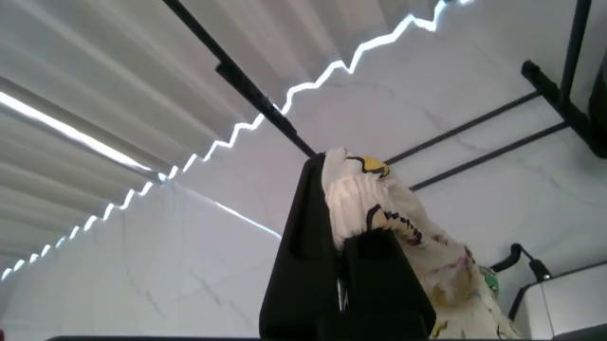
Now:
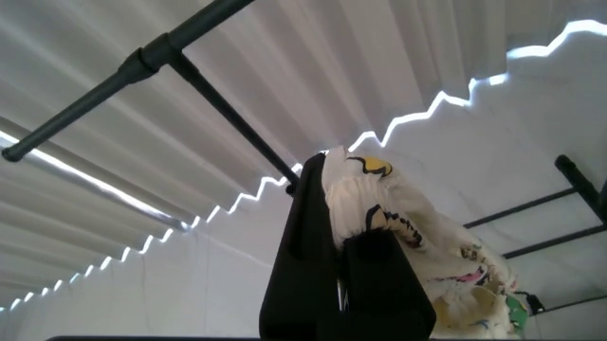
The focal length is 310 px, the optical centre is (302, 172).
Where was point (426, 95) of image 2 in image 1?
[389, 15]
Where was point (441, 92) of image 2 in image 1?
[409, 15]
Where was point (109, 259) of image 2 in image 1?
[93, 218]
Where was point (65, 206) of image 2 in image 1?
[36, 158]
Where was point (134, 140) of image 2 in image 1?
[92, 78]
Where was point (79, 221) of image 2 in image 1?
[53, 175]
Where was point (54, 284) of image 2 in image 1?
[42, 250]
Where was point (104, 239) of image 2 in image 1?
[87, 195]
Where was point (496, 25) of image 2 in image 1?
out of view
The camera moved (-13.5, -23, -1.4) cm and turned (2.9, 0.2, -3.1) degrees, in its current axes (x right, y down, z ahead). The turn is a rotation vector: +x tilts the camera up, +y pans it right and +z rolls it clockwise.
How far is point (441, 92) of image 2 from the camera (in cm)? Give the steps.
Same point in image 1: (409, 15)
Lens distortion: small
With the camera's turn undone = (409, 15) rotated by (-2.9, -0.2, 3.1) degrees = (413, 40)
Disparity in y = 40 − 92 = -52 px
Pixels from centre = 40 − 172 = -132 px
Depth = (focal length × move down − pixels from centre × move ahead) / disparity = (310 × (-23) − (-132) × (-1.4)) / (-52) = (-7130 − 184.8) / (-52) = -7314.8 / (-52) = 140.7 cm
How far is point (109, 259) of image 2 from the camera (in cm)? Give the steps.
Same point in image 1: (93, 218)
Lens distortion: small
With the camera's turn undone = (93, 218) rotated by (-2.9, -0.2, 3.1) degrees = (87, 223)
Disparity in y = 223 − 259 = -36 px
Pixels from centre = 223 − 172 = 51 px
Depth = (focal length × move down − pixels from centre × move ahead) / disparity = (310 × (-23) − 51 × (-1.4)) / (-36) = (-7130 − (-71.4)) / (-36) = -7058.6 / (-36) = 196.1 cm
